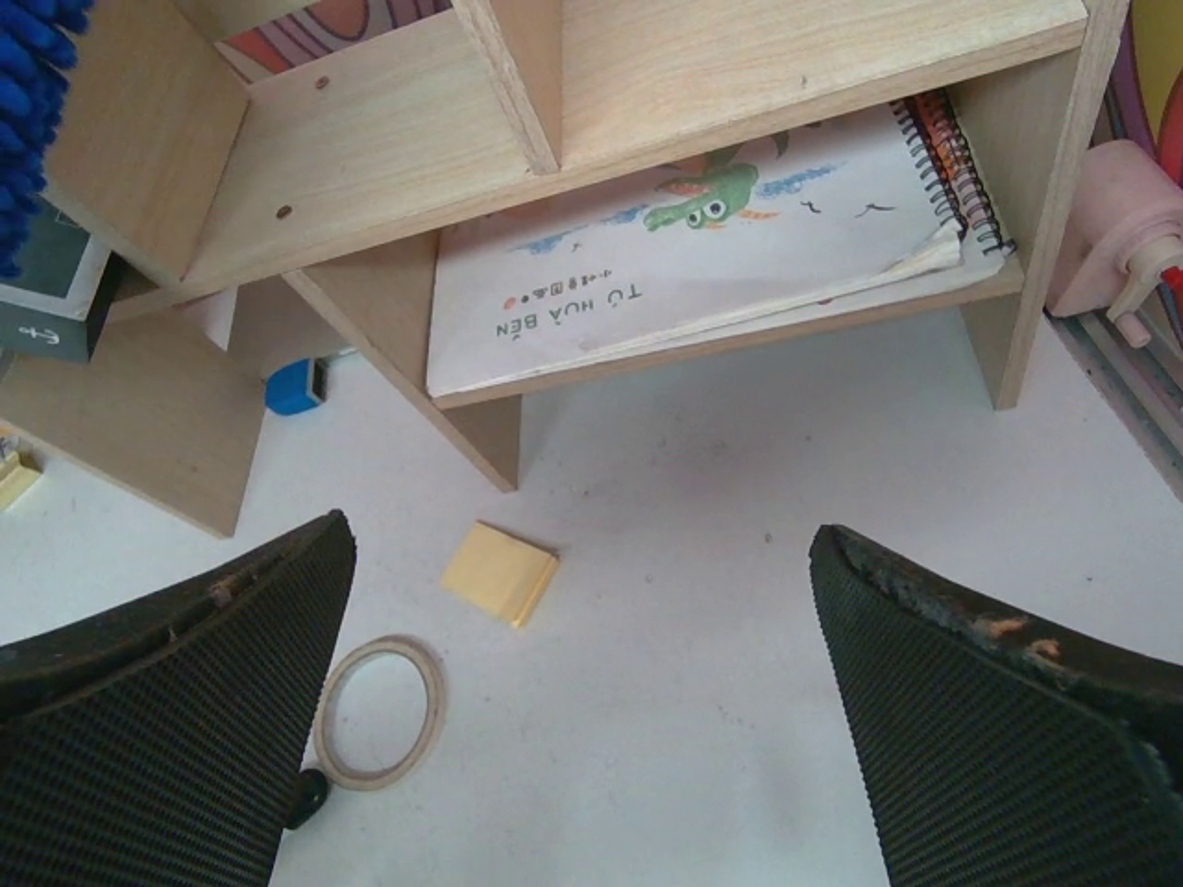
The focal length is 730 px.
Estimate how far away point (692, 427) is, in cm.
50.0
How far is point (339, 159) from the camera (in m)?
0.339
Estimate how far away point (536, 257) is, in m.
0.424
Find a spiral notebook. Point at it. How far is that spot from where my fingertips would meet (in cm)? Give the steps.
Where the fingertips would meet: pixel (581, 536), depth ~ 14.9 cm
Spiral notebook: pixel (708, 248), depth ~ 38.4 cm
Forward = object depth - fingertip depth = 38.4 - 14.9 = 23.5 cm
Right of the fingertips ~ 6.4 cm
Down from the fingertips ~ -12.4 cm
Distance = sqrt(forward**2 + right**2 + down**2) = sqrt(23.5**2 + 6.4**2 + (-12.4)**2) = 27.3 cm
